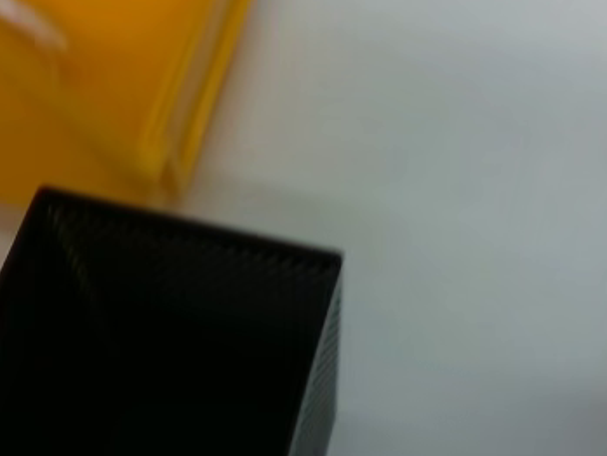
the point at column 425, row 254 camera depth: 14.0 inches
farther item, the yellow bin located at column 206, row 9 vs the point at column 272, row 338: the yellow bin located at column 206, row 9
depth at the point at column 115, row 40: 15.7 inches
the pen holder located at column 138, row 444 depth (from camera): 12.6 inches
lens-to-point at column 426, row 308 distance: 13.6 inches
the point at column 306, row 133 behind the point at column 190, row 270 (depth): 4.9 inches
